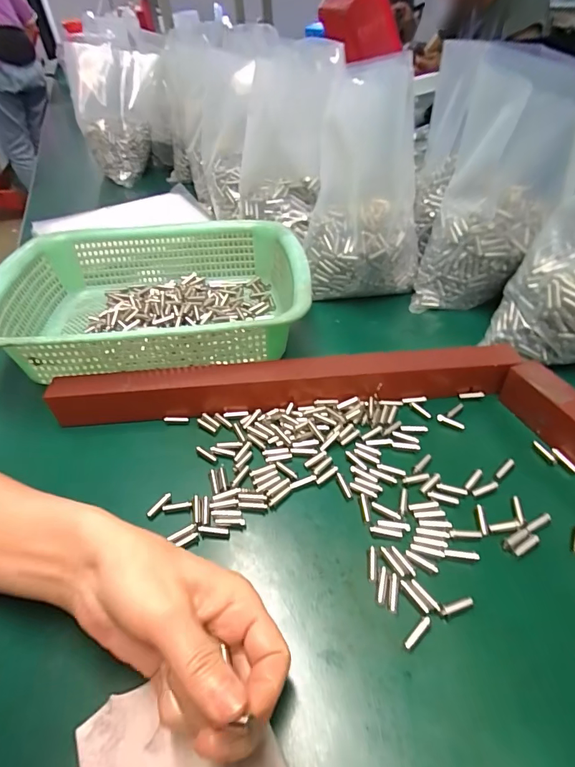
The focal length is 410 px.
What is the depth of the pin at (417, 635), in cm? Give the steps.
Opposite edges: (430, 617), (405, 649)
Actual span ≈ 2.3 cm
Apparent span = √((430 - 405)² + (649 - 617)²) = 41 px
Depth = focal length × actual span / apparent span = 410 × 2.3 / 41 = 23.0 cm
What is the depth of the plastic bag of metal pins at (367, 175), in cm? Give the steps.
Opposite edges: (355, 63), (361, 297)
Actual span ≈ 25.4 cm
Apparent span = √((361 - 355)² + (297 - 63)²) = 234 px
Depth = focal length × actual span / apparent span = 410 × 25.4 / 234 = 44.5 cm
